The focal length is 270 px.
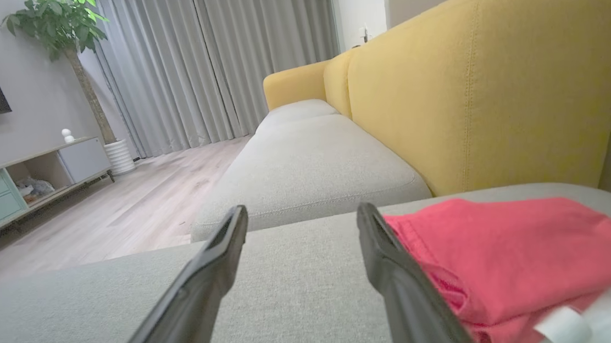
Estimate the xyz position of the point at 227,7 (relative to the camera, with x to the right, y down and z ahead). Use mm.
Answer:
(-898, -1887, 3214)

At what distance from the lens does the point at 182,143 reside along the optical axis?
367.4 centimetres

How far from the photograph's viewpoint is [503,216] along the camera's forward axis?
220mm

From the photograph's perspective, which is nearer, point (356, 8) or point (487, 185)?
point (487, 185)

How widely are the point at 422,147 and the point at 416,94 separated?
0.121 m

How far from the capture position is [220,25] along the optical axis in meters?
3.266

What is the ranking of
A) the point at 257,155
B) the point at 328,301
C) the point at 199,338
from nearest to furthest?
the point at 199,338, the point at 328,301, the point at 257,155

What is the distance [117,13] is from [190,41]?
876mm

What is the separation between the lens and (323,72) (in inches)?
102.07

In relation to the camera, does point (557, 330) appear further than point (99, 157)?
No

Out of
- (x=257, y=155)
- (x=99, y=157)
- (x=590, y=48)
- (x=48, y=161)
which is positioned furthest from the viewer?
(x=99, y=157)

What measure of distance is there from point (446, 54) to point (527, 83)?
13.9 cm

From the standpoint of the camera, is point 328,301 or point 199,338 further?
point 328,301

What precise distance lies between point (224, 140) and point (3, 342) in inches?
139.51

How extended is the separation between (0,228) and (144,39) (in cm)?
257.4

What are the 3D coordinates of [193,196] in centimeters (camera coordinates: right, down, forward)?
(-75.3, 16.6, 178.8)

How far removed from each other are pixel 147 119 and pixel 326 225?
3.854 m

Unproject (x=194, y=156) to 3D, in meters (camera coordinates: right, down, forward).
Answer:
(-1.275, -0.175, 3.090)

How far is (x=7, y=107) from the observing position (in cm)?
201.0

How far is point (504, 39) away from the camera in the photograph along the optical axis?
0.441 metres

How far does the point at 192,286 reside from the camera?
68 mm

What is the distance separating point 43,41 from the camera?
7.883 feet

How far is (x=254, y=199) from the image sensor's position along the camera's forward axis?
0.611 meters
